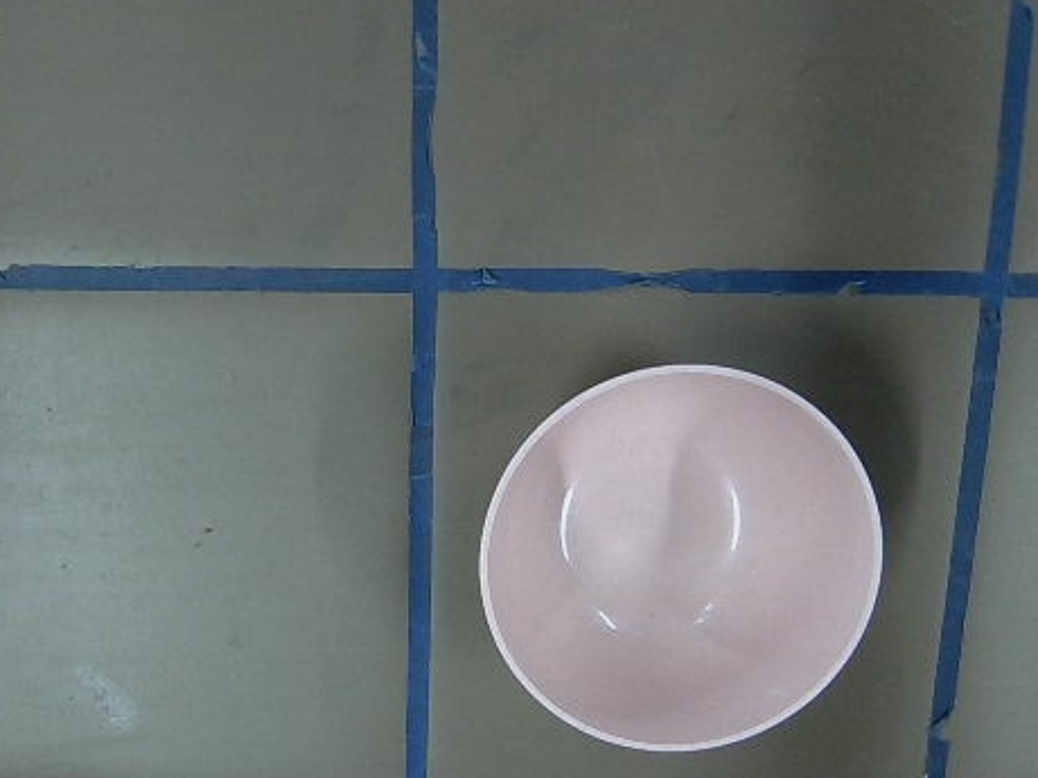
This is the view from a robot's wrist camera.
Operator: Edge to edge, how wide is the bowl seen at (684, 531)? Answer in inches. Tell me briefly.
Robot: Best guess: 5.9 in.
